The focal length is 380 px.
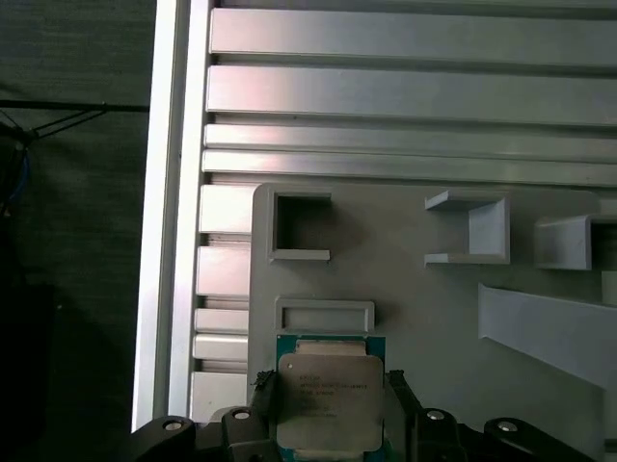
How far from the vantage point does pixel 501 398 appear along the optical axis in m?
0.231

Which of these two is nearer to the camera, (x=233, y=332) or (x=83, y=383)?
(x=233, y=332)

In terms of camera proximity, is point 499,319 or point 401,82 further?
point 401,82

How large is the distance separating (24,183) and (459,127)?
1.258m

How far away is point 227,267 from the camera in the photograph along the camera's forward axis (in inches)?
9.61

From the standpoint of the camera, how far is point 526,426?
4.14 inches

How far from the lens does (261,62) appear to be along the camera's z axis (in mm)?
254

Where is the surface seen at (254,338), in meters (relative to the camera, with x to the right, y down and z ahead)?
(-0.032, 0.063, 0.234)

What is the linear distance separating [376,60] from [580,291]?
0.195 metres

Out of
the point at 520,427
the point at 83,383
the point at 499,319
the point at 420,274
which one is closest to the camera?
the point at 520,427

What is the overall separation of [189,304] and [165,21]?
18.8 centimetres

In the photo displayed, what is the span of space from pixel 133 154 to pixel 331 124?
3.332 ft

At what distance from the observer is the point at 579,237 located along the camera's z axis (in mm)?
200

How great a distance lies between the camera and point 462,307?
0.234 m

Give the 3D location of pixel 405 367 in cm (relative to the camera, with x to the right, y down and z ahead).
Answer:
(6.0, 8.1, 23.3)

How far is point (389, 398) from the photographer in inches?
5.54

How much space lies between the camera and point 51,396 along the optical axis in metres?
1.063

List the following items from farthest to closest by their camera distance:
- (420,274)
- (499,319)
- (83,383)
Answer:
(83,383) → (420,274) → (499,319)

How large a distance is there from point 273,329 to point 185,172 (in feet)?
0.378

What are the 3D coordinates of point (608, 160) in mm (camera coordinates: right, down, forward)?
(196, -49, 245)

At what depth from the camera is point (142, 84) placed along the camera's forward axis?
112.4 cm

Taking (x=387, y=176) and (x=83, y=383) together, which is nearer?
(x=387, y=176)

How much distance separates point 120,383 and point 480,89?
1155 mm
